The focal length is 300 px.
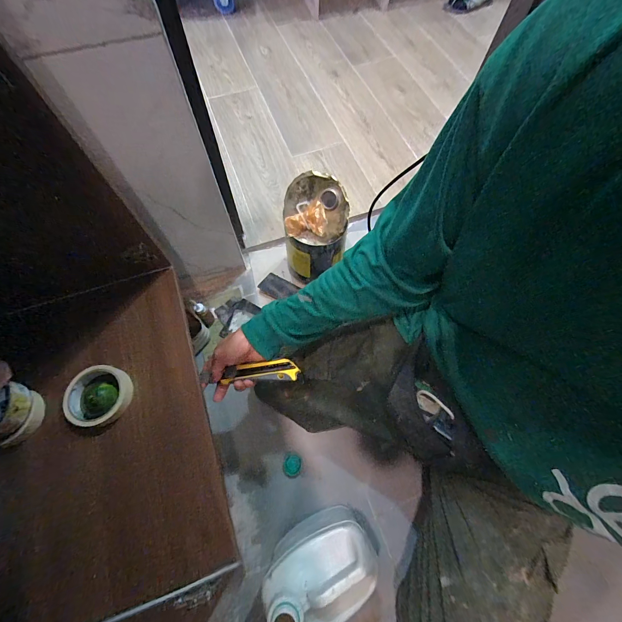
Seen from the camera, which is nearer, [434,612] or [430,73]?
[434,612]

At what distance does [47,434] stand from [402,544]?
2.362ft

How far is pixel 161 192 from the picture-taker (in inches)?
23.16

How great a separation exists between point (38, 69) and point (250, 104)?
1.028 metres

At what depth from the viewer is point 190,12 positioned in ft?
5.310

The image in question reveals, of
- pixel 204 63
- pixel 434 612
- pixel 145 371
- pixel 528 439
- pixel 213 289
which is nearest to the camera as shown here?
pixel 528 439

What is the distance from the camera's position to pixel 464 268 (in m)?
0.357

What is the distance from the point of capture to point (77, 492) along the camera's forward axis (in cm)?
50.7

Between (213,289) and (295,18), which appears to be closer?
(213,289)

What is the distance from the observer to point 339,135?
1.177m

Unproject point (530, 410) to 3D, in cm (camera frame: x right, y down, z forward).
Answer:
(23.3, 10.6, 32.5)

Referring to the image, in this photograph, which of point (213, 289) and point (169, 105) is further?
point (213, 289)

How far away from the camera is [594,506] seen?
0.270m

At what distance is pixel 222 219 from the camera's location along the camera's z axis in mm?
696

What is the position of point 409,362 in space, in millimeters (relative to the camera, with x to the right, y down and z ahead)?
(160, 84, 497)

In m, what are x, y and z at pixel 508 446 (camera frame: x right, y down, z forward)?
(0.224, 0.154, 0.347)

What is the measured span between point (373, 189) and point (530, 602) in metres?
1.030

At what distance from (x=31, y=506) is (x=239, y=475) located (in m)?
0.354

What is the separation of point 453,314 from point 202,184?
1.747 ft

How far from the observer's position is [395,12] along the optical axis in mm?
1588

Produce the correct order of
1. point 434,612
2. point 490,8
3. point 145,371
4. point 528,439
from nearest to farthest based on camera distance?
1. point 528,439
2. point 434,612
3. point 145,371
4. point 490,8

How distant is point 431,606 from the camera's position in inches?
17.19

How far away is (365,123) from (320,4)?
118.9 centimetres
